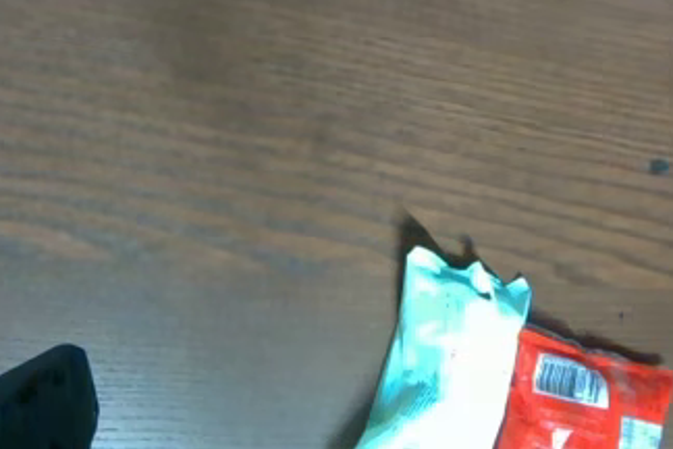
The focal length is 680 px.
Q: If the end effector should aim straight at the red snack bag at [590, 398], what in-plane move is needed?
A: right by 9.9 centimetres and down by 21.1 centimetres
Q: How deep is the red snack bag at [590, 398] relative to the fingertips, in the gripper's pointing direction?
A: 19.7 centimetres
